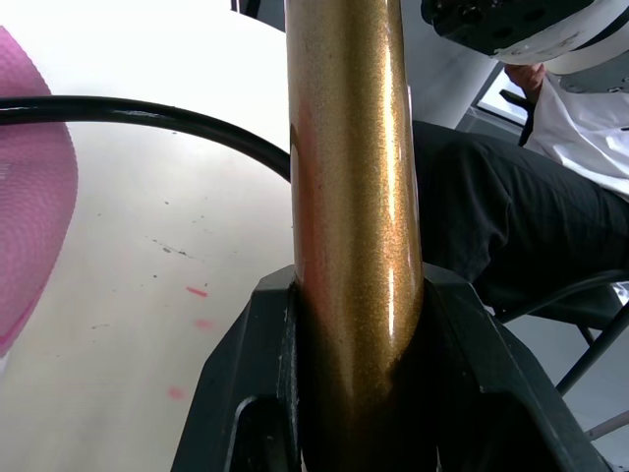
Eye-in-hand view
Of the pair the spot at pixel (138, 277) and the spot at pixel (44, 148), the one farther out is the spot at pixel (138, 277).
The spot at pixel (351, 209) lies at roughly 6.9 cm from the camera.
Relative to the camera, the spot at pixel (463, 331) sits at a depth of 6.2 cm.
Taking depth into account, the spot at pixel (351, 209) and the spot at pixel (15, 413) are 14.0 cm apart.
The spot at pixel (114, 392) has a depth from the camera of 14.4 cm.
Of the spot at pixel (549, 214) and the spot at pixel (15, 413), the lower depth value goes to the spot at pixel (15, 413).
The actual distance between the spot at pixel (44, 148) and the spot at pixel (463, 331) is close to 14.3 cm.
